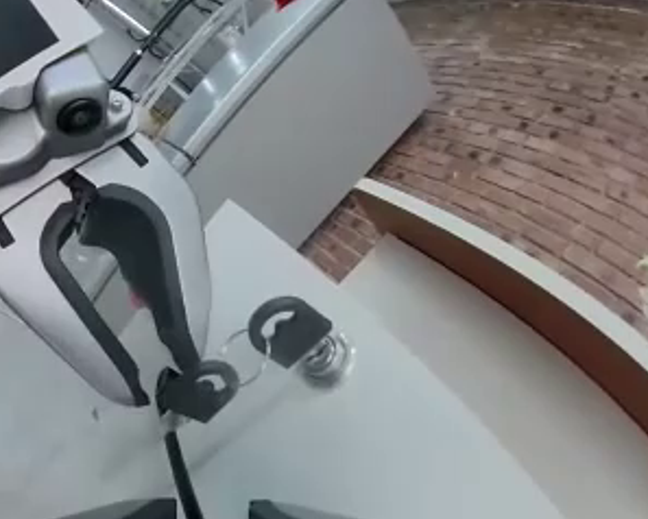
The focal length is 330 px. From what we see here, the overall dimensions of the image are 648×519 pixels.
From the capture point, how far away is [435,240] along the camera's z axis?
275 millimetres

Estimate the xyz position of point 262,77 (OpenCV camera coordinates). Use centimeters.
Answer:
(-14.9, -53.7, 94.7)

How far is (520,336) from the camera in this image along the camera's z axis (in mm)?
230

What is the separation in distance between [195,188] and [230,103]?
0.27m

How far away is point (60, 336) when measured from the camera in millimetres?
96

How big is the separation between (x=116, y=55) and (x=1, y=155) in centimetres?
736.4

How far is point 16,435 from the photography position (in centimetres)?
42.6

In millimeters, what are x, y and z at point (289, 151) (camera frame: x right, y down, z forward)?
(-101, -349, 1089)

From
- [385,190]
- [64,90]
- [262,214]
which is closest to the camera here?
[64,90]

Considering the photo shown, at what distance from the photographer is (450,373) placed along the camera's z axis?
241mm

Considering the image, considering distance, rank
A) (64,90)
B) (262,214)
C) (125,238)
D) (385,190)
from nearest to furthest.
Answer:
(64,90) → (125,238) → (385,190) → (262,214)

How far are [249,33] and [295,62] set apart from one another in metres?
0.43

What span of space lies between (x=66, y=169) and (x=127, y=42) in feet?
24.28

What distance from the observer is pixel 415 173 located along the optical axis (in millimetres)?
1268

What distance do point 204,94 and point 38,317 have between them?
1215 millimetres

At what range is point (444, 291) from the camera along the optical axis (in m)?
0.28

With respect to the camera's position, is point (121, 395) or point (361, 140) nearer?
point (121, 395)

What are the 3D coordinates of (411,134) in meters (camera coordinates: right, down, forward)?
(0.362, -0.505, 1.404)

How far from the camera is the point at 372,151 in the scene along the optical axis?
50.16 inches

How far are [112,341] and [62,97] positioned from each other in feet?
0.31

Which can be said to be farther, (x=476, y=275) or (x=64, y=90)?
(x=476, y=275)

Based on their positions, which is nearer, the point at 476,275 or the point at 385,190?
the point at 476,275

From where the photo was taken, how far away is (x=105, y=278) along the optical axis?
90.0cm
